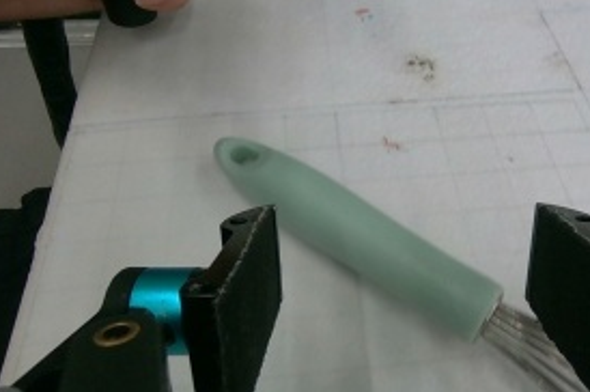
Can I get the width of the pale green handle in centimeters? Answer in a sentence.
In reality, the pale green handle is 2.3 cm wide.
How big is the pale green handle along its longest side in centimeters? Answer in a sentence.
Tip to tip, the pale green handle measures about 12.2 cm.
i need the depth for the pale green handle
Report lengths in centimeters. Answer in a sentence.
The camera sees the pale green handle at a depth of 17.2 cm.
